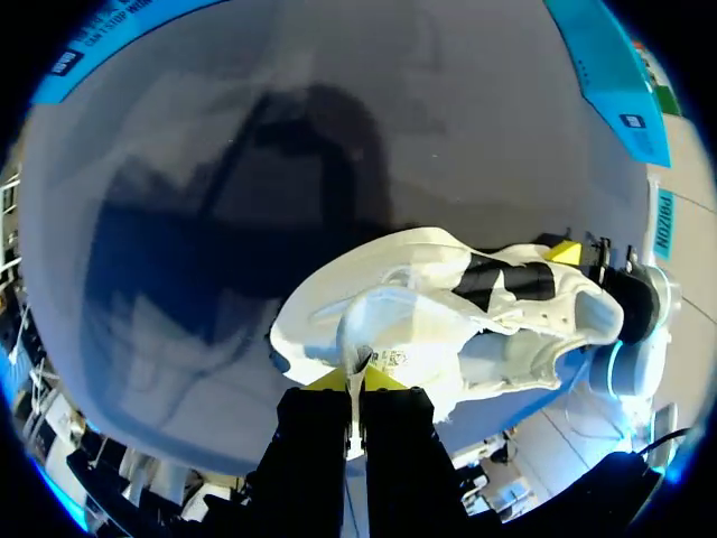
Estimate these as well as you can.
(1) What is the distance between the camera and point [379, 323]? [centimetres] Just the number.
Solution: 10.8
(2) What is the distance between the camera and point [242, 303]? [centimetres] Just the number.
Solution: 16.8
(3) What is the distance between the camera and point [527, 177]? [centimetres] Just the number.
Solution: 17.4
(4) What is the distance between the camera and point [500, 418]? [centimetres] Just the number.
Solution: 31.9
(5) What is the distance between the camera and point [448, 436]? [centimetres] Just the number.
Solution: 29.5
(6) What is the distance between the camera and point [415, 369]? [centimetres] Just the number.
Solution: 11.5
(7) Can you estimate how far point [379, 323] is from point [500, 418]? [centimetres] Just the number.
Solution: 41.1
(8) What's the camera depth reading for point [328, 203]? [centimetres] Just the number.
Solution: 15.6
